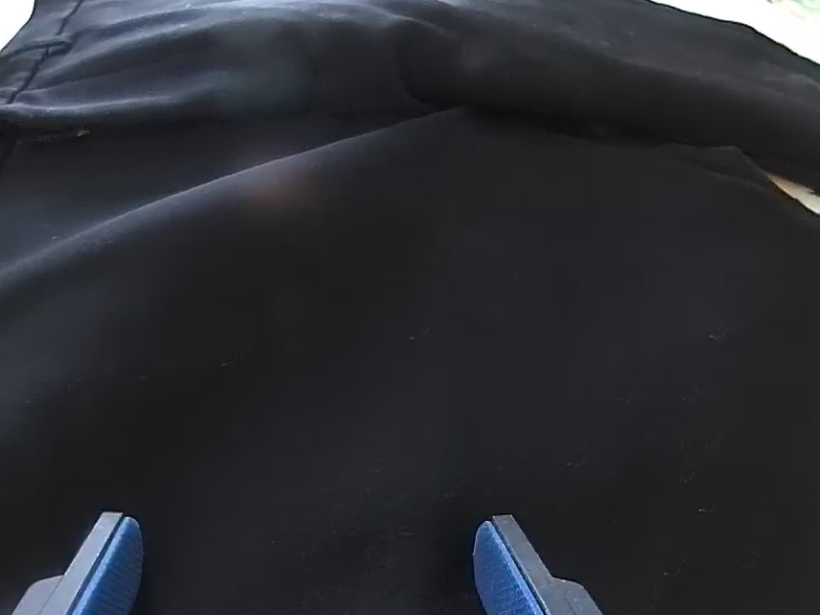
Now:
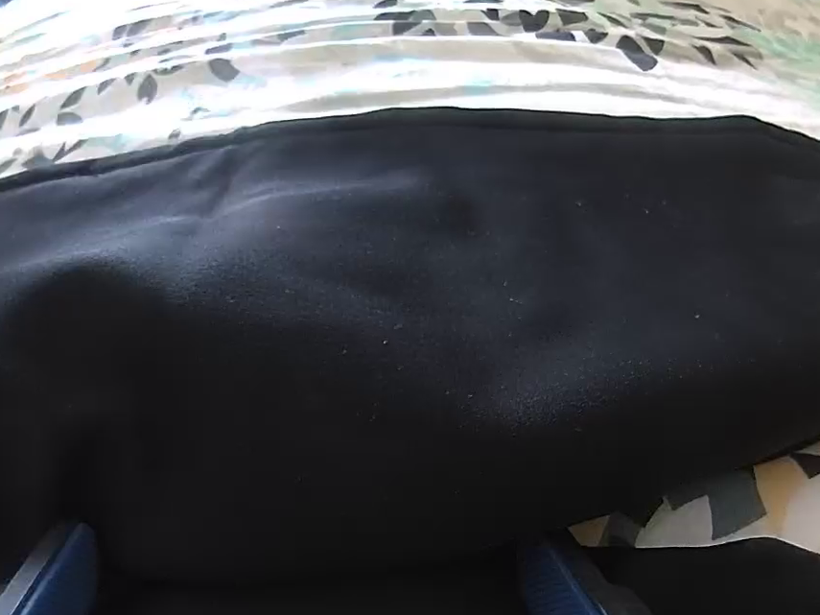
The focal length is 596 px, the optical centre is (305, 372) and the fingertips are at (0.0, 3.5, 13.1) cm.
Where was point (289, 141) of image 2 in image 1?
out of view
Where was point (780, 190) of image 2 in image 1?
[760, 67]
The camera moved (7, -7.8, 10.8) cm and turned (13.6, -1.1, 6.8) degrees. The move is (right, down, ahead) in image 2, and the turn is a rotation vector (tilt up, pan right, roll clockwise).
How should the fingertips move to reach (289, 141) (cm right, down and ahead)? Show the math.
Same point in image 1: out of view, so can't triangulate
Depth by eye ≈ 20.5 cm
Right of the camera ≈ -0.6 cm
Down from the camera ≈ -8.4 cm
Offset = (right, down, depth) - fingertips = (-0.6, -8.4, 20.5) - (0.0, 3.5, 13.1) = (-0.6, -11.9, 7.4) cm
Would closing now pinch that exact spot? no
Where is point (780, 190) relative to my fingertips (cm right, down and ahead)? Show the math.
Same point in image 1: (760, 67)
Lens distortion: too large to triangulate
Depth by eye ≈ 15.2 cm
Right of the camera ≈ 16.6 cm
Down from the camera ≈ -6.4 cm
Offset = (right, down, depth) - fingertips = (16.6, -6.4, 15.2) - (0.0, 3.5, 13.1) = (16.6, -9.9, 2.1) cm
Would closing now pinch that exact spot? no
